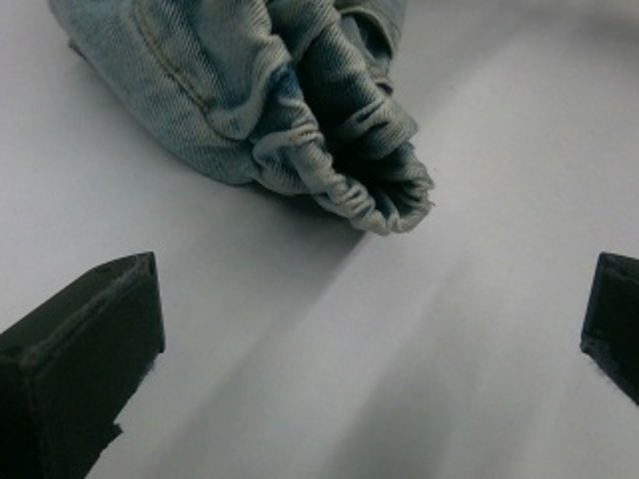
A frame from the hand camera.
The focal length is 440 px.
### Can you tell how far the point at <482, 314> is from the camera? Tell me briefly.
About 14.8 centimetres from the camera.

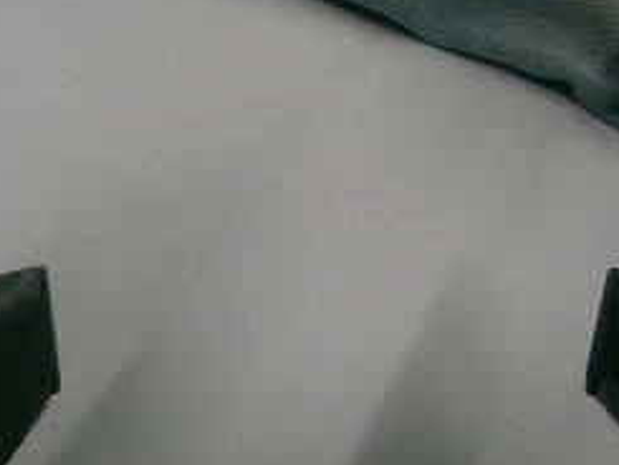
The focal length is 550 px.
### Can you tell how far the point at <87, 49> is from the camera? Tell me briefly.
About 16.2 centimetres from the camera.

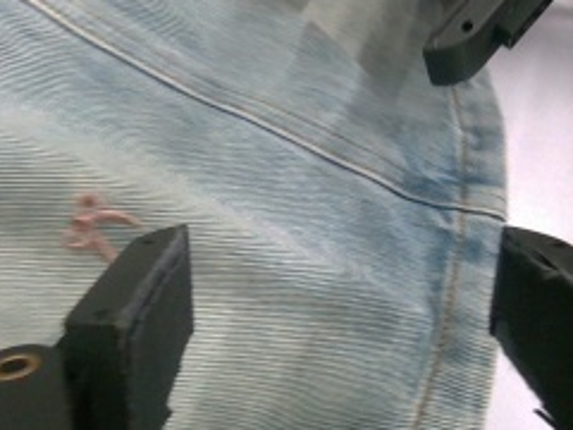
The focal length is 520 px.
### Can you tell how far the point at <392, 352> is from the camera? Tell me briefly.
About 14.9 centimetres from the camera.

